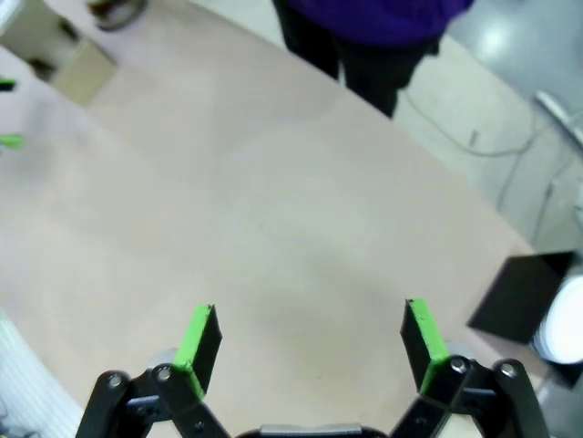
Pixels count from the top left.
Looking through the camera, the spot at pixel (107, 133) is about 40.7 cm away.
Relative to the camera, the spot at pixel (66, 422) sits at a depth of 50.8 cm.
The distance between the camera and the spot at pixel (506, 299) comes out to 32.6 cm.
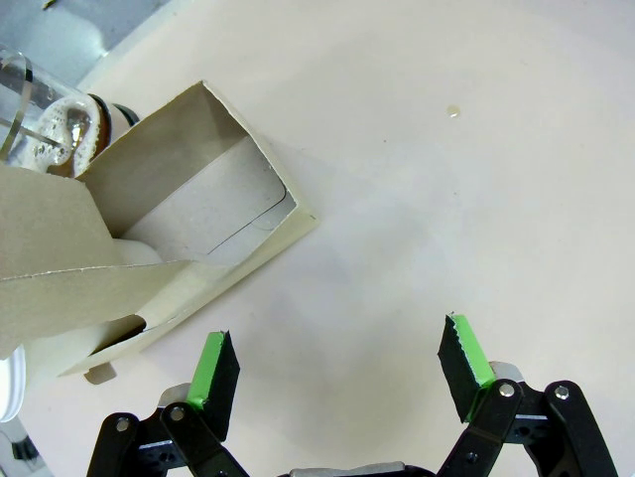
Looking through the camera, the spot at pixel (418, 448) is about 22.1 cm away.
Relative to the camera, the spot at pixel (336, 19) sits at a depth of 25.3 cm.
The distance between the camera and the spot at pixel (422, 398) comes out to 22.4 cm.
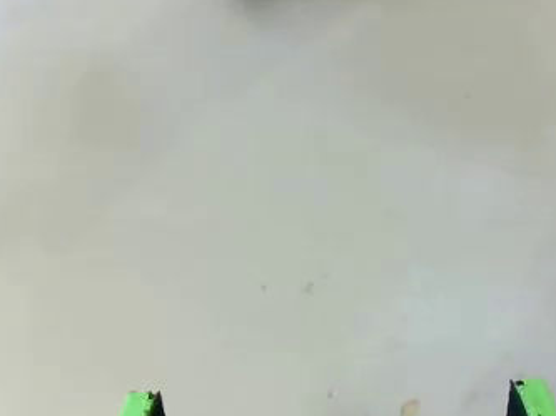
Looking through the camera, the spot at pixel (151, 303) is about 34.0 cm away.
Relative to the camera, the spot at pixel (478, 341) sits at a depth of 24.7 cm.
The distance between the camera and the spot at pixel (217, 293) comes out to 32.0 cm.
